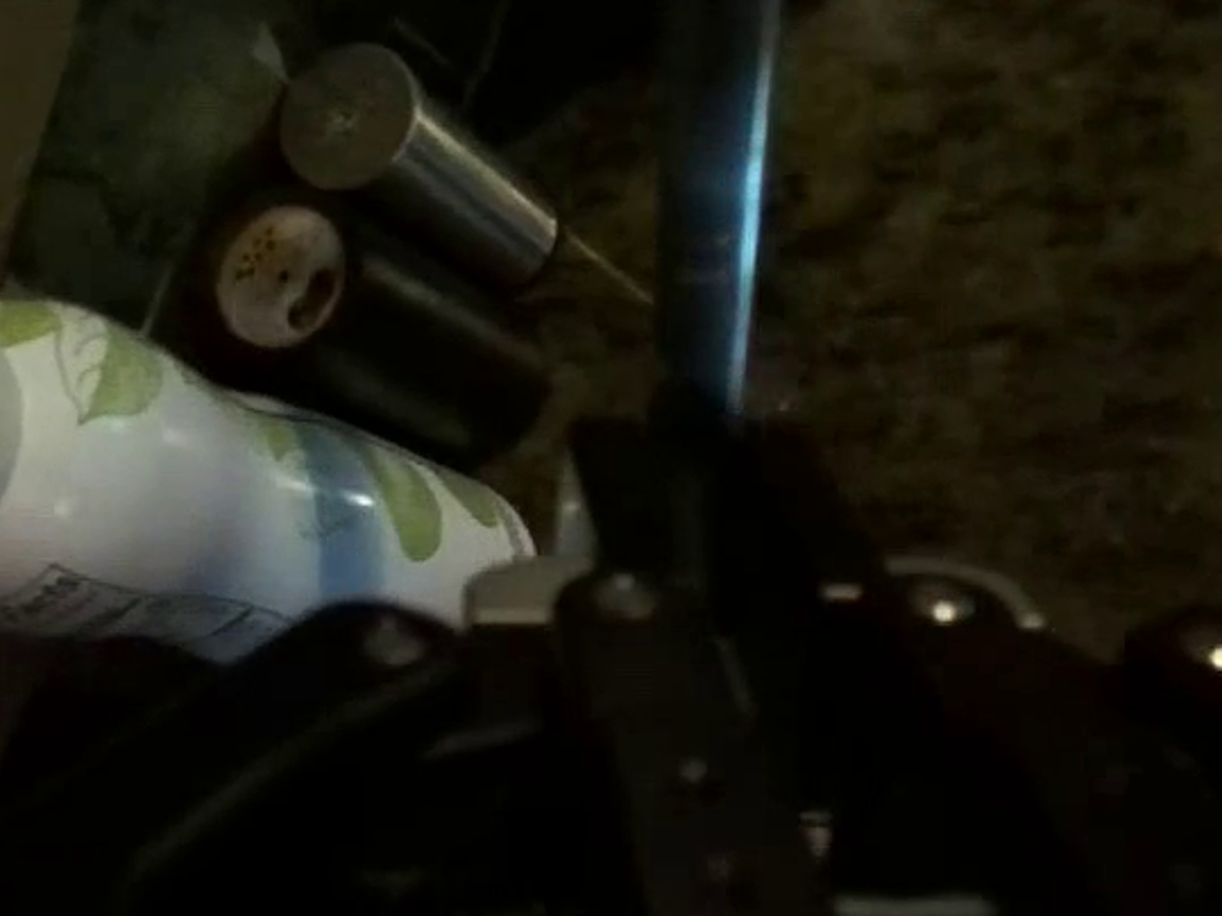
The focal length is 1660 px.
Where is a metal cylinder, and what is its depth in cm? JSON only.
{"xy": [377, 143], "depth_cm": 33.7}
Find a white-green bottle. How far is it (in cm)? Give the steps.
Location: (85, 499)
Opposite edges: (49, 633), (171, 357)
Apparent size = √((171 − 49)² + (633 − 357)²) = 302 px
True size ≈ 4.6 cm
Depth = focal length × true size / apparent size = 1660 × 4.6 / 302 = 25.3 cm
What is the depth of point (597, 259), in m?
0.398
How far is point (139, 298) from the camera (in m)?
0.327
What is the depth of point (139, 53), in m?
0.311
